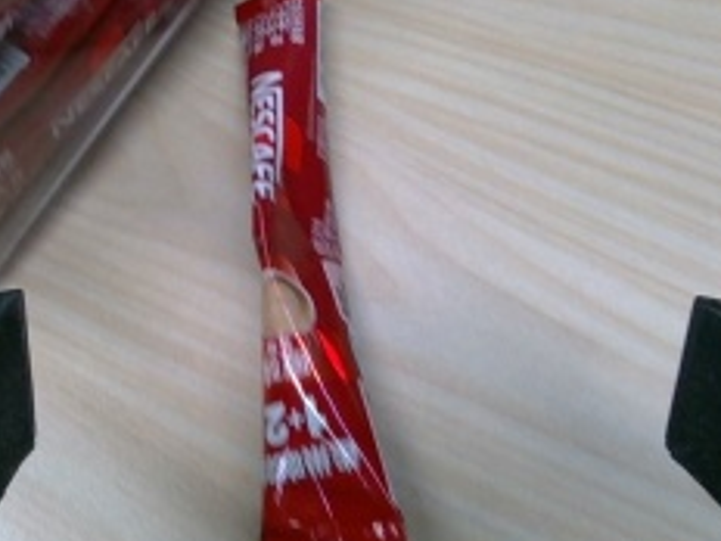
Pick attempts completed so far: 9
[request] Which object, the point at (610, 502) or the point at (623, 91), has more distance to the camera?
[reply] point at (623, 91)
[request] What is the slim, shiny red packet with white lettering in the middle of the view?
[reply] It is a Nescafe coffee sachet.
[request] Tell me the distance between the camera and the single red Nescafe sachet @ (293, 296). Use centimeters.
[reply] 13.5
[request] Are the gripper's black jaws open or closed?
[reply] The gripper is open.
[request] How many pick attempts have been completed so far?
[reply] 9 pick attempts
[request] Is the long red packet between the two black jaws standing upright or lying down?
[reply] Lying down
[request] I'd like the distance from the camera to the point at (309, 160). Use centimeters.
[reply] 15.6
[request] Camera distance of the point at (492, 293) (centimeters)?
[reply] 15.6
